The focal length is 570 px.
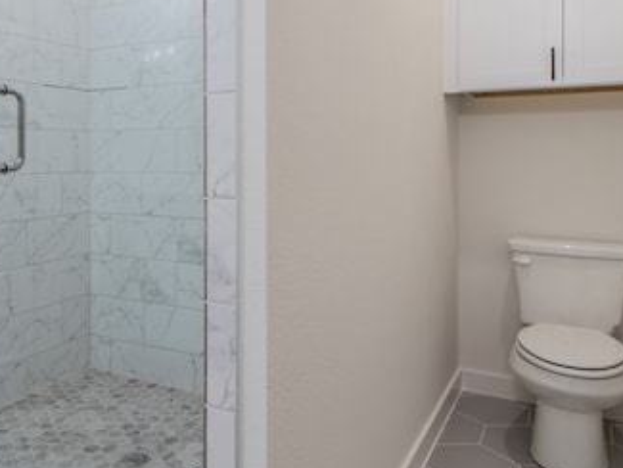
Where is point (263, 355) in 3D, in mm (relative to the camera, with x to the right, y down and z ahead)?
(-94, 223, 1076)

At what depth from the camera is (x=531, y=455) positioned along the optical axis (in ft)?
7.25

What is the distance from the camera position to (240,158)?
1045 mm

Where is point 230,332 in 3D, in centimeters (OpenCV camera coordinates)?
(-16, 18, 108)

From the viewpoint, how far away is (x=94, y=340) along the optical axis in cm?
264

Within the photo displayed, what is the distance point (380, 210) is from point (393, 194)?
13cm

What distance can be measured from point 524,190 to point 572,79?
1.78ft

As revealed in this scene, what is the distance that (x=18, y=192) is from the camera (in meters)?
2.28

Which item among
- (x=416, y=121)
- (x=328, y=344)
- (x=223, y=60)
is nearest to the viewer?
(x=223, y=60)

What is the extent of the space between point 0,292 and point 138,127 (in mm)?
910

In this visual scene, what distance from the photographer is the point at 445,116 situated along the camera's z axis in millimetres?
2421

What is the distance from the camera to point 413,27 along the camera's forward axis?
1.93 meters

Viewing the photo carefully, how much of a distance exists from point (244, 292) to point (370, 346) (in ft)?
2.11

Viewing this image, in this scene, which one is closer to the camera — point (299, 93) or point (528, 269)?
point (299, 93)

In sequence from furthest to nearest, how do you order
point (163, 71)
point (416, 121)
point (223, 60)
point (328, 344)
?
point (163, 71) > point (416, 121) > point (328, 344) > point (223, 60)

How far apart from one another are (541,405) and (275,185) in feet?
5.04

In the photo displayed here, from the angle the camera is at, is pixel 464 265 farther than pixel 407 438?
Yes

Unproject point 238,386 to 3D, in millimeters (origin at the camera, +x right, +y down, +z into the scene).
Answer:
(-142, 284, 1089)

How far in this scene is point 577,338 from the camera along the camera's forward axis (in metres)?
2.21

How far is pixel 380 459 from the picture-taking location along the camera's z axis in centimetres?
173

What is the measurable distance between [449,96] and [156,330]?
5.43 feet

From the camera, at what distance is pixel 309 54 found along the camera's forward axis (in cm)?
119
